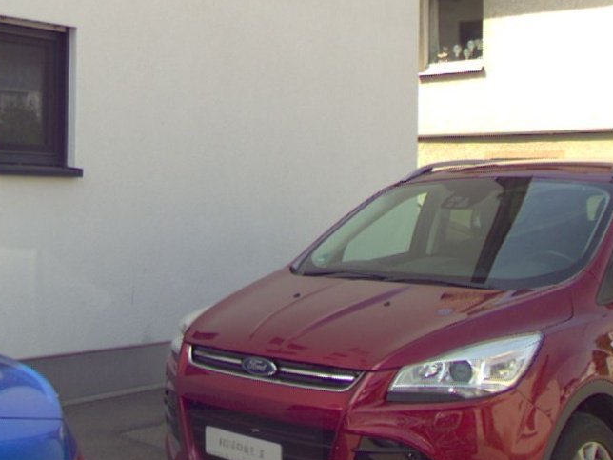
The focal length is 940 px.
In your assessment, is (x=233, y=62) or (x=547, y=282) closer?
(x=547, y=282)

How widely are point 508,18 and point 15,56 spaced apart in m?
10.4

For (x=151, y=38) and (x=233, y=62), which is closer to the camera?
(x=151, y=38)

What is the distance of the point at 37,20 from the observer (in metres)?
6.11

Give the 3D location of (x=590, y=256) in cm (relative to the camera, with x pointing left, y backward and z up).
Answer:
(-116, -432, -10)

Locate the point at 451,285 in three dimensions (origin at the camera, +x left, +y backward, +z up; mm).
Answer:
(-568, -4083, -217)

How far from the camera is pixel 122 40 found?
662cm

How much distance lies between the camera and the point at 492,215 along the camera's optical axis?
19.0 ft

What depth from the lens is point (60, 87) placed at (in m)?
6.33

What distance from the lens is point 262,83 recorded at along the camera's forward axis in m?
7.86

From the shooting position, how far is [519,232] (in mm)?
6621

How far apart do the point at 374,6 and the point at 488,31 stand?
21.6ft

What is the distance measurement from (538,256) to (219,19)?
2895mm

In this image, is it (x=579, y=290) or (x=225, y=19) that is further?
(x=225, y=19)

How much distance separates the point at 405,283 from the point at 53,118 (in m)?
3.18

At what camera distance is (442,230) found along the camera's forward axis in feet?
19.7

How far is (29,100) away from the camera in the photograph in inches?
244

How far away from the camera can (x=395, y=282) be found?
13.9ft

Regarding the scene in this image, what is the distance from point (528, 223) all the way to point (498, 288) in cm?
279

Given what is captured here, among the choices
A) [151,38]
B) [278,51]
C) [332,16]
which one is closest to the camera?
[151,38]

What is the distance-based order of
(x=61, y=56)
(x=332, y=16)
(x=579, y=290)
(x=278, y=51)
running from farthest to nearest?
1. (x=332, y=16)
2. (x=278, y=51)
3. (x=61, y=56)
4. (x=579, y=290)

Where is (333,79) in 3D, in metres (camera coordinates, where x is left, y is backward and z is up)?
(-0.21, -8.58, 1.28)

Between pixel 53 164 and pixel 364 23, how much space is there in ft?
12.1
